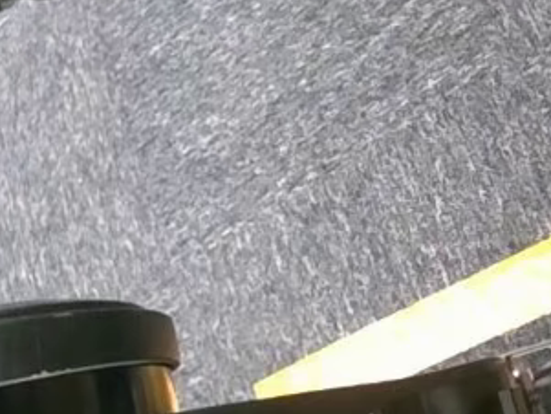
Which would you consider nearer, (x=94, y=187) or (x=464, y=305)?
(x=464, y=305)

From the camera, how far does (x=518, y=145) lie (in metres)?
0.830

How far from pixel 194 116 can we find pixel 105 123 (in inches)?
8.15

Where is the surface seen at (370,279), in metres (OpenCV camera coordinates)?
(0.118, 0.087, 0.955)

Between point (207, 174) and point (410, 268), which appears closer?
point (410, 268)

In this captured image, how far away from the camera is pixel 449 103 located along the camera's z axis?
0.897 m

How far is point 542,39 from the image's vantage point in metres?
0.820

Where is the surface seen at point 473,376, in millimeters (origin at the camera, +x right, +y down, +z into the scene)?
(84, 71, 325)

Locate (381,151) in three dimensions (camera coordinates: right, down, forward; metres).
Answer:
(0.132, -0.068, 0.958)

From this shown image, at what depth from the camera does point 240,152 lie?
112.0 centimetres

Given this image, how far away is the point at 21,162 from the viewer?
4.887ft

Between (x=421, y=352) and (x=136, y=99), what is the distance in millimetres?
634

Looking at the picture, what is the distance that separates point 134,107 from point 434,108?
0.549 metres

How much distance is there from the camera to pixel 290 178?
1056 mm

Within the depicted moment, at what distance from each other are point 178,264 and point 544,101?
597 mm

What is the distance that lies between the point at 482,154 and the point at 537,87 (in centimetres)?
9.6

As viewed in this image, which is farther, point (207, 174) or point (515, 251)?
point (207, 174)

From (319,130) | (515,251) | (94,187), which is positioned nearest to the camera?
(515,251)

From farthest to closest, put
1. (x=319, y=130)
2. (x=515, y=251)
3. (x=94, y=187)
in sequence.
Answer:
(x=94, y=187)
(x=319, y=130)
(x=515, y=251)

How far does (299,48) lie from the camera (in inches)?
41.90

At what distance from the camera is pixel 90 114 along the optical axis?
1.363 metres

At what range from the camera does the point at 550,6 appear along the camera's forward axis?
0.817 m

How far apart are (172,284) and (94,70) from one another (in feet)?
1.317
